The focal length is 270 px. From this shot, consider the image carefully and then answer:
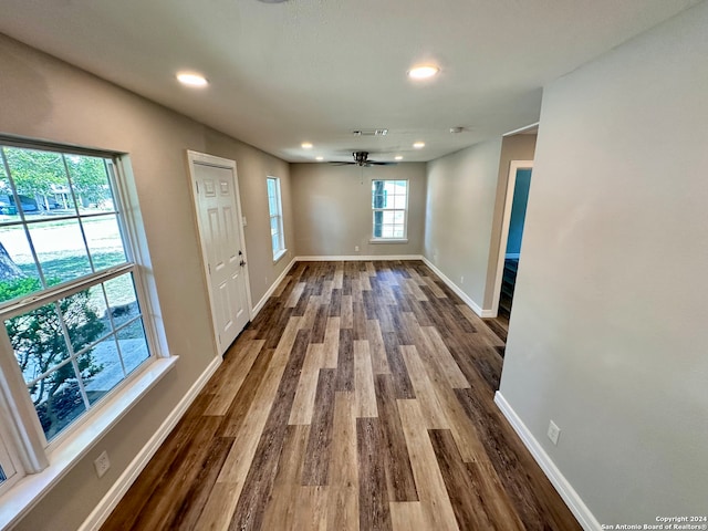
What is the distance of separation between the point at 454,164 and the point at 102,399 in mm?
5054

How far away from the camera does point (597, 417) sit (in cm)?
132

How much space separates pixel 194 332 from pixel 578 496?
2801 mm

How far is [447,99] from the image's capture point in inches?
72.4

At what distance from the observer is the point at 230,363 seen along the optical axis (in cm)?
278

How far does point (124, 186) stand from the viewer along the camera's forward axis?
1680mm

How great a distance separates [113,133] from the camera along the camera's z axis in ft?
5.08

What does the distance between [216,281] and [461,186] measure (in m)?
3.77

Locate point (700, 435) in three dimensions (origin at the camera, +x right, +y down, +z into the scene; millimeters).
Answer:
(1195, 585, 926)

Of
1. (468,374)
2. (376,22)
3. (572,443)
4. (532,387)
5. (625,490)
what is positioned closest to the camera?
(376,22)

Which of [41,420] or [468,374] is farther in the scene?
[468,374]

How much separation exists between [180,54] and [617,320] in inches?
89.9

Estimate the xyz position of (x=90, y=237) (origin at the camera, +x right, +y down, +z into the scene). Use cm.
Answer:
(-148, -16, 151)

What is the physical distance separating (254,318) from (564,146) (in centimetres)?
371

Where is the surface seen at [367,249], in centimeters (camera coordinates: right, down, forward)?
(34, -40, 668)

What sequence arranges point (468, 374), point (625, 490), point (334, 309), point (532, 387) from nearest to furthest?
1. point (625, 490)
2. point (532, 387)
3. point (468, 374)
4. point (334, 309)

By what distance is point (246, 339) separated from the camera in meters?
3.24

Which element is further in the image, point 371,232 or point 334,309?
point 371,232

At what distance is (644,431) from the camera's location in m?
1.11

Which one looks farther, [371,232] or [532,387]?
[371,232]

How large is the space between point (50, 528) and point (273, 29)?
7.56 ft

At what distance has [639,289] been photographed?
1113mm

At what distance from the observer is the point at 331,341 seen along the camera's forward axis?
3.17 metres
